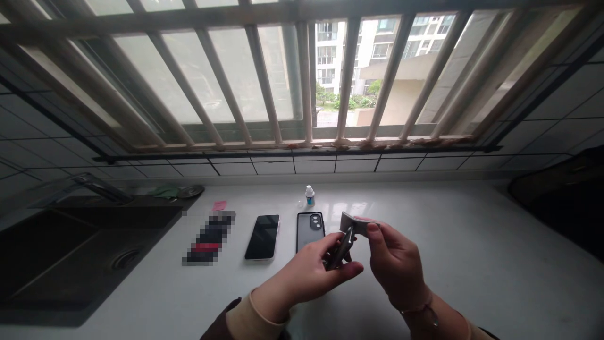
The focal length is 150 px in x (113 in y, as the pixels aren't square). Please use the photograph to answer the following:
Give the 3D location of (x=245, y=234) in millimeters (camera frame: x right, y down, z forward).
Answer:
(-163, 230, 409)

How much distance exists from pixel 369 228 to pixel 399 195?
404 millimetres

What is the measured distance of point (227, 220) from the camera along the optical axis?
1.462 feet

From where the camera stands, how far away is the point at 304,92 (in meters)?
0.39

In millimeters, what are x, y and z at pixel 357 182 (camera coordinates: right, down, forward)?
(211, 63, 622)

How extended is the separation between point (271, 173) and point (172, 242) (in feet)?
1.22

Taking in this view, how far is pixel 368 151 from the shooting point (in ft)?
1.67

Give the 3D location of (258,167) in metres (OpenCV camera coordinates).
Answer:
(-0.182, -0.015, 0.571)

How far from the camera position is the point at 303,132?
19.06 inches

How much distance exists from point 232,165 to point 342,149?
413 mm

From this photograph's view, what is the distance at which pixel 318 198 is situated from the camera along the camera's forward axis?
0.56m

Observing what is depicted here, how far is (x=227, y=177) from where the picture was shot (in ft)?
1.97

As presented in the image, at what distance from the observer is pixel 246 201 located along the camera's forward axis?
1.737 ft

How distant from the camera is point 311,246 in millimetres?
271

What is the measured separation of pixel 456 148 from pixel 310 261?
619 mm

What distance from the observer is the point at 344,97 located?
39.2cm
